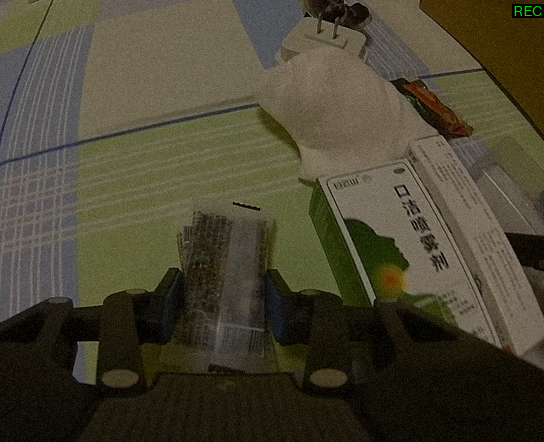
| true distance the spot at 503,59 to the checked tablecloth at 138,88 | 32 cm |
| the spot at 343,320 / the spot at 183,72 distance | 23 cm |
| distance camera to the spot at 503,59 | 25 cm |
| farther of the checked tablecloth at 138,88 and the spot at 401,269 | the checked tablecloth at 138,88 |
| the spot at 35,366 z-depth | 6 cm |
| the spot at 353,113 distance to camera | 18 cm |
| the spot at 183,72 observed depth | 25 cm |
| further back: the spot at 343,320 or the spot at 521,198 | the spot at 521,198 |
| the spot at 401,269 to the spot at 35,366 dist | 14 cm |
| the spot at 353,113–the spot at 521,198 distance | 15 cm |
